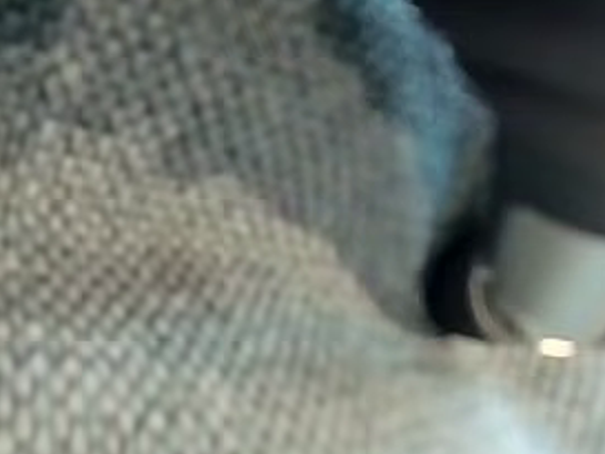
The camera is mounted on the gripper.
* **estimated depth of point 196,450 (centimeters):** 7.7
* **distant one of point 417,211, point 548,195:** point 417,211
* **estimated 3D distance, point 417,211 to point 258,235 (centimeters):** 2.8
